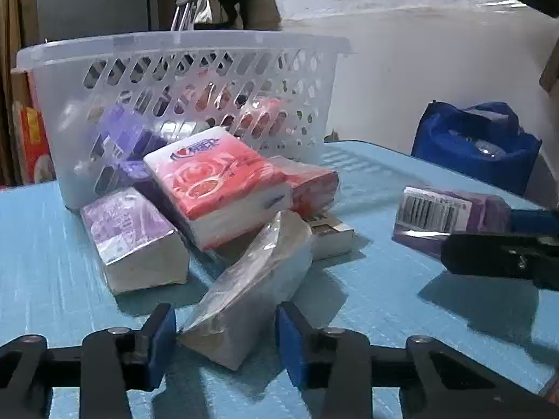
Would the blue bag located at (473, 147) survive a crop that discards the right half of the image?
No

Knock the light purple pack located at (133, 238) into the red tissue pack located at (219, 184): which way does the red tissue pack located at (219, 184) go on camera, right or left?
Right

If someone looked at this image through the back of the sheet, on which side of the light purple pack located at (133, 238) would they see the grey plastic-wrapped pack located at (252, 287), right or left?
Left

